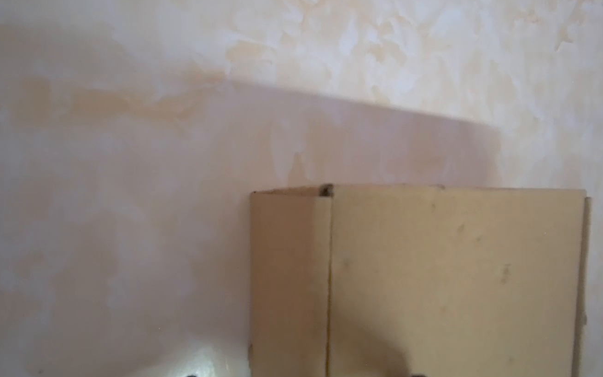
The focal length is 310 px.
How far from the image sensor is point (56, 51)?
0.304 feet

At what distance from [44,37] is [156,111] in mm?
32

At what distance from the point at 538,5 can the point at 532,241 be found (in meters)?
0.17

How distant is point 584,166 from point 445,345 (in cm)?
24.8

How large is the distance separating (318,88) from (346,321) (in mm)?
90

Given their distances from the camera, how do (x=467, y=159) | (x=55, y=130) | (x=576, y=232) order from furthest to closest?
(x=467, y=159), (x=576, y=232), (x=55, y=130)

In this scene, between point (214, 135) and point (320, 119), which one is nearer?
point (214, 135)

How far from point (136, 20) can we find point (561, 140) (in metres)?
0.28

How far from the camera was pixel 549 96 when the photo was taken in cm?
22.3

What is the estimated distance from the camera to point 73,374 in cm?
9.3

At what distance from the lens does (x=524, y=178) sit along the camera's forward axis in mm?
211

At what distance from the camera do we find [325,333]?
0.08 metres

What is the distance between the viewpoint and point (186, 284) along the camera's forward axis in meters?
0.11

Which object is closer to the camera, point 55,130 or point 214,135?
point 55,130

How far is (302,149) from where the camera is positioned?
13.1 centimetres

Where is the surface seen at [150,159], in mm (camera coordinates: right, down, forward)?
(-50, -8, 104)

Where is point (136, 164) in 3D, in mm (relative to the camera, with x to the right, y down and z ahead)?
(-54, -7, 102)

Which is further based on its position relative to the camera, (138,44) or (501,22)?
(501,22)

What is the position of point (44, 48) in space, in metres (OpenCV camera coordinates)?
(-0.073, -0.037, 0.091)

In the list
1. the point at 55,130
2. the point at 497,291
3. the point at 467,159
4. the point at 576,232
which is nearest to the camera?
the point at 55,130

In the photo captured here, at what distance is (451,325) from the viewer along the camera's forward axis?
10.0 cm

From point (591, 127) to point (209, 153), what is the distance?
0.31 meters

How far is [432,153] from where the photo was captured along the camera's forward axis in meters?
0.17
